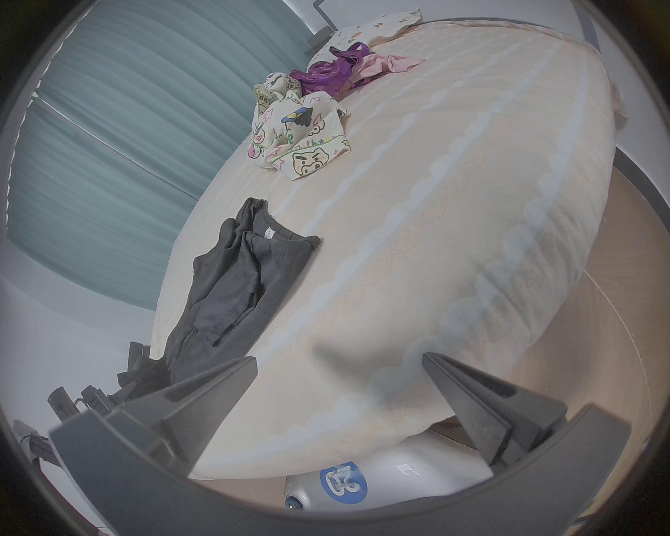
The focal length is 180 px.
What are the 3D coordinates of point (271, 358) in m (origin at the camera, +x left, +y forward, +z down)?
(0.056, 0.145, 0.079)

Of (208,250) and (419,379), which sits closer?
(419,379)

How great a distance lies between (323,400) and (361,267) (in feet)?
0.322

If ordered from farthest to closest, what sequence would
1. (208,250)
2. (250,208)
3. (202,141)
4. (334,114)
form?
(202,141) → (208,250) → (250,208) → (334,114)

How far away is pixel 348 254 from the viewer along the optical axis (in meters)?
0.140

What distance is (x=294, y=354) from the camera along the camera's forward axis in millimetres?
133

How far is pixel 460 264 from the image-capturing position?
92 mm

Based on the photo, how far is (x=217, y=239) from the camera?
0.357m

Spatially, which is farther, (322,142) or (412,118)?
(322,142)

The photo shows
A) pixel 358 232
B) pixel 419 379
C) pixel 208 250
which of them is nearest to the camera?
pixel 419 379

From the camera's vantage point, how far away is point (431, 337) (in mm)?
90

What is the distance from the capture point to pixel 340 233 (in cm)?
15.4

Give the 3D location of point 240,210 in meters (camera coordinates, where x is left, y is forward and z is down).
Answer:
(0.159, 0.278, -0.099)

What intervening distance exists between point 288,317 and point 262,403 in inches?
3.33

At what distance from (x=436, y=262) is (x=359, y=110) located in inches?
11.08

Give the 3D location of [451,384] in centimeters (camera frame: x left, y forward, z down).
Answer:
(-4.8, 5.9, 4.8)

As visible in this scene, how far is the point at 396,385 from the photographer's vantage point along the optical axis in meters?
0.091

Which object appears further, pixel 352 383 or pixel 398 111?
pixel 398 111

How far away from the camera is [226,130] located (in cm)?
106.4

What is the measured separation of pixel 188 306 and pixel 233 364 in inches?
12.69

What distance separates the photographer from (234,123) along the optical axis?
1.061 meters

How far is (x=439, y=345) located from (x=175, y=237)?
2.082 meters

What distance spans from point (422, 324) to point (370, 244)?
6.7 cm
